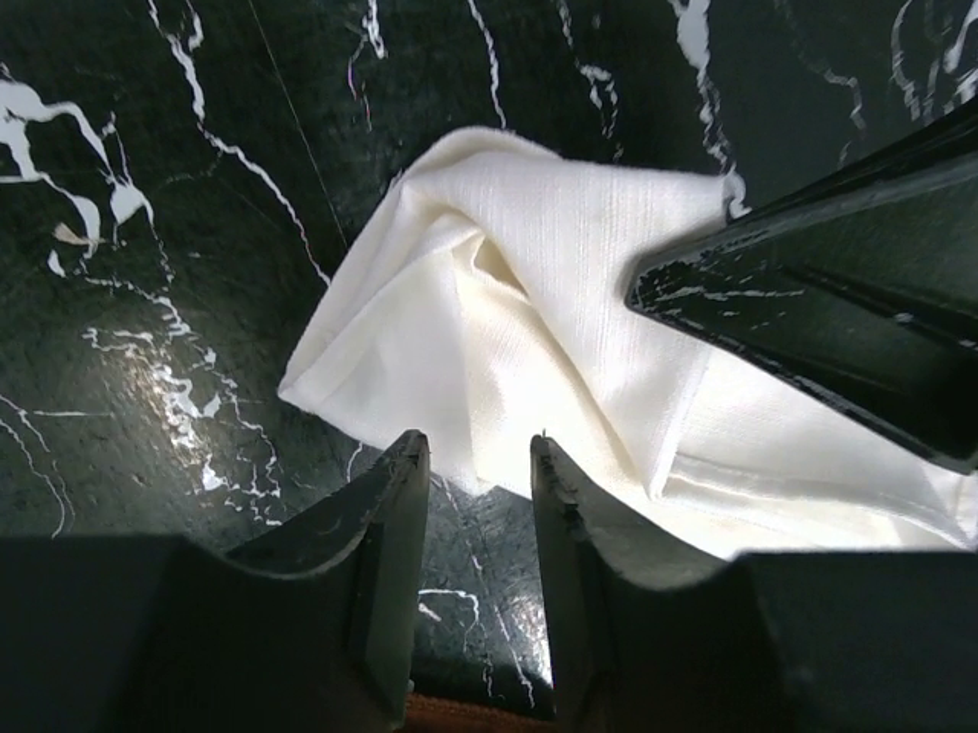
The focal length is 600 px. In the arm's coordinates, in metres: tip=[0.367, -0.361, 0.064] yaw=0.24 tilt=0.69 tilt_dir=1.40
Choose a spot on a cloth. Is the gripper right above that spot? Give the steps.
Cloth: pixel (474, 324)
Spot straight below the gripper: (458, 420)
Gap right in the image ≈ 0.005 m
Gap up in the image ≈ 0.028 m
Image right, in the arm's axes = (cos(yaw), sin(yaw)) = (cos(0.24), sin(0.24)) = (0.971, 0.238)
Image up, in the arm's axes = (-sin(yaw), cos(yaw)) = (-0.238, 0.971)
Move = gap right * image right + gap up * image up = 0.005 * (0.971, 0.238) + 0.028 * (-0.238, 0.971) = (-0.002, 0.028) m
Goal = tip + move = (0.367, -0.361) + (-0.002, 0.028) = (0.365, -0.333) m
Distance to move = sqrt((-0.002)^2 + 0.028^2) = 0.028 m
Lined up (within 0.02 m)? 0.028 >= 0.02, so no
